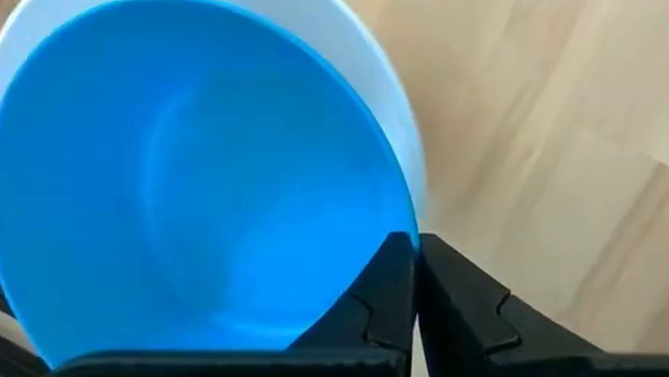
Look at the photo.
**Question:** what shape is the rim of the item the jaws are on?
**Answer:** Round, roughly circular

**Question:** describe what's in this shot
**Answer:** Black gripper jaws are at the edge of a blue bowl that sits over a paler one, on a light wood-look surface.

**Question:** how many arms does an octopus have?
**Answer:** Eight

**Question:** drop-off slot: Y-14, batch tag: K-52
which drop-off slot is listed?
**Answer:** Y-14

**Question:** From the camera's point of view, how much farther is the point at (x=34, y=242) than the point at (x=337, y=366)?
**Answer:** I'd say 3.7 inches.

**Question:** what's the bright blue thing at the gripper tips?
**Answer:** It looks like an empty plastic bowl.

